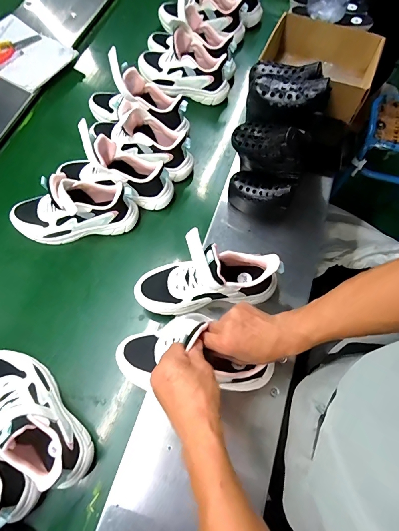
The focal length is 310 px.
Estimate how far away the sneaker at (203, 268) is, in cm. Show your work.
Edge pixels: (134, 285), (280, 264)
Real span across the view: about 25.5 cm
Span in the image = sqrt((280 - 134)^2 + (285 - 264)^2) = 148 px
Distance = focal length * real span / span in the image = 310 * 25.5 / 148 = 53.4 cm
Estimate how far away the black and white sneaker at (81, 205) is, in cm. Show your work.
Edge pixels: (12, 224), (135, 203)
Real span across the view: about 26.0 cm
Span in the image = sqrt((135 - 12)^2 + (224 - 203)^2) = 125 px
Distance = focal length * real span / span in the image = 310 * 26.0 / 125 = 64.5 cm
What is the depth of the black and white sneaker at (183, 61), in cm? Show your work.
Edge pixels: (145, 51), (224, 100)
Real span across the view: about 24.3 cm
Span in the image = sqrt((224 - 145)^2 + (100 - 51)^2) = 93 px
Distance = focal length * real span / span in the image = 310 * 24.3 / 93 = 81.0 cm
